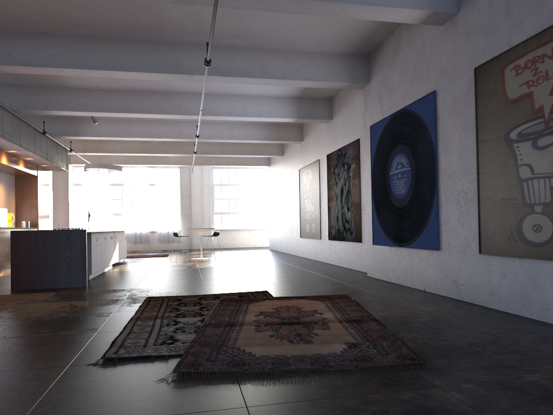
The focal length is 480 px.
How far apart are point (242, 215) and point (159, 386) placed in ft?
65.2

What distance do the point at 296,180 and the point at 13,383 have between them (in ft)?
41.4

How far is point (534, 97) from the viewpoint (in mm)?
4524

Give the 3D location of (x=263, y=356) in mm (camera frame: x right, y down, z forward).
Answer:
(-235, 973, 3362)

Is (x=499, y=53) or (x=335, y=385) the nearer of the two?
(x=335, y=385)

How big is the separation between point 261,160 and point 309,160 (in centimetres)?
654

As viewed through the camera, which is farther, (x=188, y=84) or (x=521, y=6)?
(x=188, y=84)

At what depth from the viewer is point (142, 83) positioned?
993cm

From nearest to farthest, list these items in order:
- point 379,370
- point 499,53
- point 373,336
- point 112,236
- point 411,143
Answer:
point 379,370, point 373,336, point 499,53, point 411,143, point 112,236

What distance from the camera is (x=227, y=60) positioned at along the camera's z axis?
803 cm

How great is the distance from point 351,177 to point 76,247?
5495mm

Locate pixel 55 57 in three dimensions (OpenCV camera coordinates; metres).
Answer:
(-3.75, -2.49, 7.41)

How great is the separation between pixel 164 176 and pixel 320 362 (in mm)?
19564

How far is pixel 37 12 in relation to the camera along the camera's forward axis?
6603 mm

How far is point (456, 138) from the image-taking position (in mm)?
5869

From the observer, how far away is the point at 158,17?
22.5ft

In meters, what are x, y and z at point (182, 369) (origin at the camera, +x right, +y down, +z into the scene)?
(-0.73, 0.97, 3.05)

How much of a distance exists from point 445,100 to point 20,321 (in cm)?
555

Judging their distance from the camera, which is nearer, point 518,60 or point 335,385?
point 335,385

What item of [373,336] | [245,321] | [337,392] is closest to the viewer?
[337,392]

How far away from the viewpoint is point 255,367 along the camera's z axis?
10.2 feet

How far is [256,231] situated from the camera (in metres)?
22.6

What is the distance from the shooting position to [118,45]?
763 centimetres
